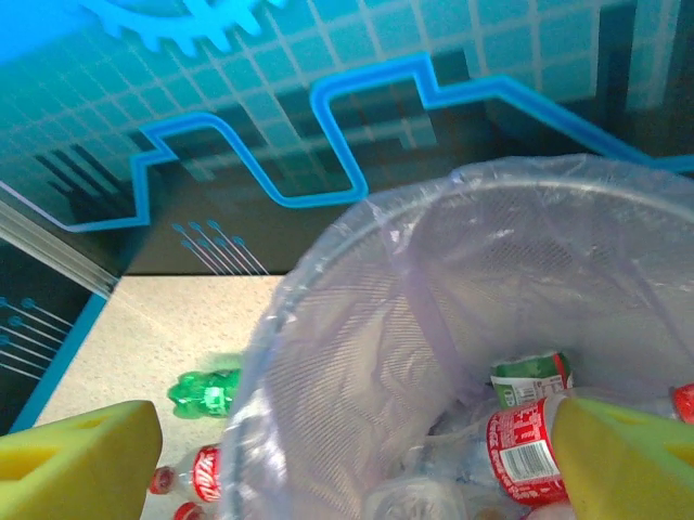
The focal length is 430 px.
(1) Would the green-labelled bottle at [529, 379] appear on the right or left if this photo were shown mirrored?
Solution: left
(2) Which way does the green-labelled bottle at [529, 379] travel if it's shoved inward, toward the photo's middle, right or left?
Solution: left
